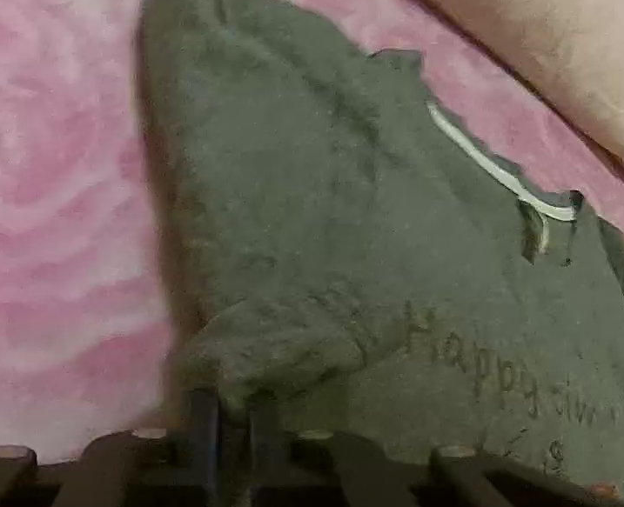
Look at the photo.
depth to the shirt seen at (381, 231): 24.5 cm
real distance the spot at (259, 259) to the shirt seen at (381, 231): 6.6 cm
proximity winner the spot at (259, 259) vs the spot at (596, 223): the spot at (259, 259)
